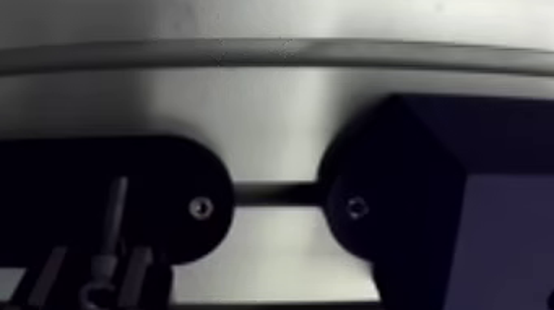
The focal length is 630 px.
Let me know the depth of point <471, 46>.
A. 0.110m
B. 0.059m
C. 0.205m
C.
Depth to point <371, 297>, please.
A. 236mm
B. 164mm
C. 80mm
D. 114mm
A.
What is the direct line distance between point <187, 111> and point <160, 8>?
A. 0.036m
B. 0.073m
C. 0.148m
A.
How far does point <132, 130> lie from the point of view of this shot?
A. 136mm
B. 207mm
B.
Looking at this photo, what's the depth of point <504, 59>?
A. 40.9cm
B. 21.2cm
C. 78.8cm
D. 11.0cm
B.
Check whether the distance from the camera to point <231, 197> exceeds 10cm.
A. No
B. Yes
B.
